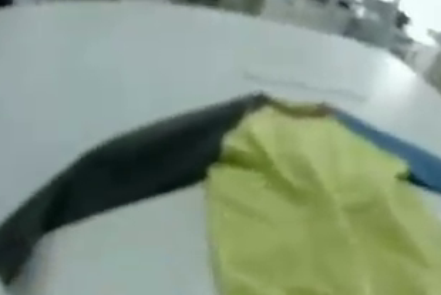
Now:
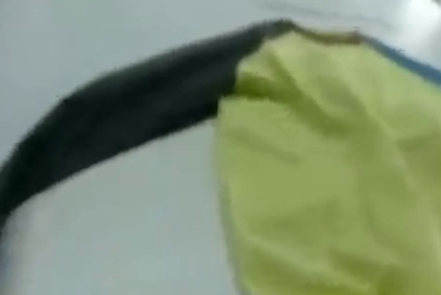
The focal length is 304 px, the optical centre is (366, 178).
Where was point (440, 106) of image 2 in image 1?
[385, 174]
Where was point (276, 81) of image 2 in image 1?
[253, 154]
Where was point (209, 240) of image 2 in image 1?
[201, 271]
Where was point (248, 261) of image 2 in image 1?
[228, 287]
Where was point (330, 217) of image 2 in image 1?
[288, 261]
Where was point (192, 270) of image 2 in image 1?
[189, 291]
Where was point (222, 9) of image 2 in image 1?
[210, 78]
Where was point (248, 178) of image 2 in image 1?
[229, 230]
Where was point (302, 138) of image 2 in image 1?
[270, 202]
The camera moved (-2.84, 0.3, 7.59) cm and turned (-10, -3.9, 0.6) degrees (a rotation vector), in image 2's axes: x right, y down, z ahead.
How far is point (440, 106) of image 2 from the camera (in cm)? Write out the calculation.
Match in image 1: (385, 174)
Lens distortion: small
With the camera's turn undone = (385, 174) rotated by (10, 3.9, -0.6) degrees = (406, 120)
Disparity in x = 406 - 440 = -34 px
Pixels from centre = 406 - 366 = 40 px
Depth = (focal length * move right - pixels from centre * move ahead) / disparity = (304 * (-2.84) - 40 * 7.59) / (-34) = (-863.36 - 303.6) / (-34) = -1166.96 / (-34) = 34.3 cm
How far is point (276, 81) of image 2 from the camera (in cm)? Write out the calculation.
Match in image 1: (253, 154)
Lens distortion: too large to triangulate
Depth by eye ≈ 25.4 cm
